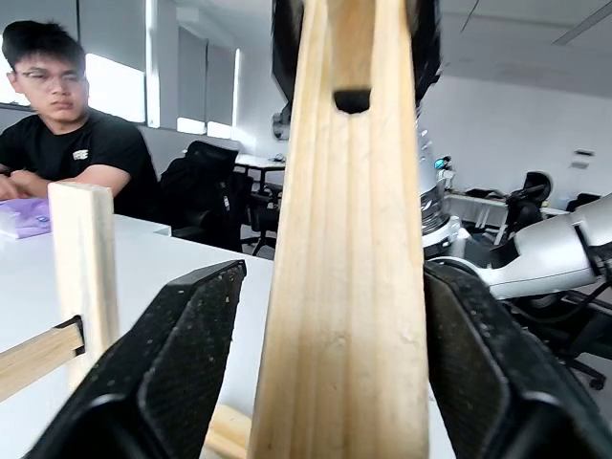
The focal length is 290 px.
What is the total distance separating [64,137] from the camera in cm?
91.9

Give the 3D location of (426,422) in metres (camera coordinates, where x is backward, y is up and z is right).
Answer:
(-0.068, -0.040, 0.025)

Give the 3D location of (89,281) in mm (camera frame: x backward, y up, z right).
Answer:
(-203, -23, -159)

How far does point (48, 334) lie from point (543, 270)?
417 millimetres

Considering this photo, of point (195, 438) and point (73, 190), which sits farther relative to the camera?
point (73, 190)

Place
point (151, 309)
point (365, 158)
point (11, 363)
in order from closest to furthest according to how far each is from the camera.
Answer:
point (151, 309)
point (365, 158)
point (11, 363)

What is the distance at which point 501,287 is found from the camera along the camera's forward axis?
308 millimetres

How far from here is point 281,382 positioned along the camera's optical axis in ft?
0.24

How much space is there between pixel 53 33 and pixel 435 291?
1.19 metres

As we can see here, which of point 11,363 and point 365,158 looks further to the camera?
point 11,363

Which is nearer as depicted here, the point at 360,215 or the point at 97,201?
the point at 360,215

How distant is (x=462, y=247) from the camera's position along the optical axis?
1.039 feet

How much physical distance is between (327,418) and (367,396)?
0.01 meters

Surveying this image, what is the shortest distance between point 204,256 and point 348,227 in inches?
26.50

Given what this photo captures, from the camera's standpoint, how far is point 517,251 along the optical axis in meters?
0.30

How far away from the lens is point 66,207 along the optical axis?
19.7 centimetres

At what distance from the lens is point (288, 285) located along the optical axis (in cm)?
8.0

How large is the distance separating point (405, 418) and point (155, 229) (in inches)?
35.66

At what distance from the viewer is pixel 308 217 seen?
0.09m

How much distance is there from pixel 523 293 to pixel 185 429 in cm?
34.4

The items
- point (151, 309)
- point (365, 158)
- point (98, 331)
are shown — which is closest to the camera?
point (151, 309)

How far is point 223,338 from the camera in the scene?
0.08m

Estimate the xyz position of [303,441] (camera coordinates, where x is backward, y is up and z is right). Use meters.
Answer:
(-0.069, -0.046, -0.003)
